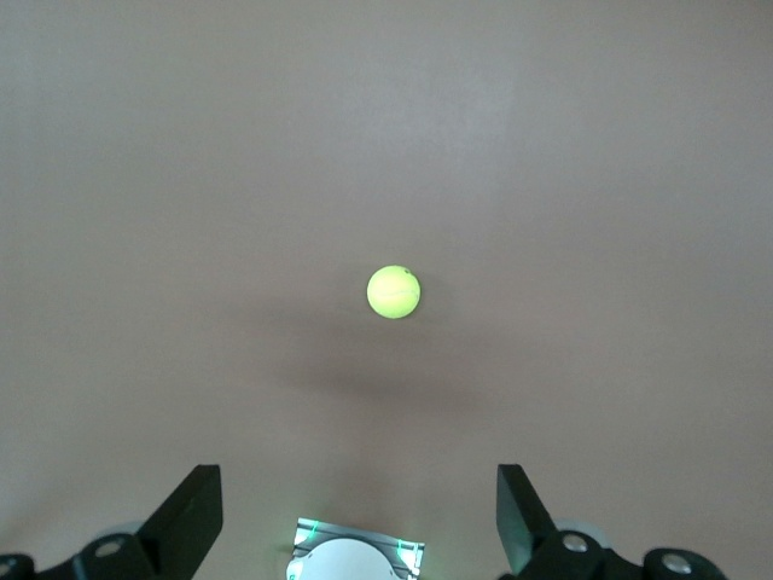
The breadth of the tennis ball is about 6.5 centimetres.
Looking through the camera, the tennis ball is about 57.2 centimetres away.
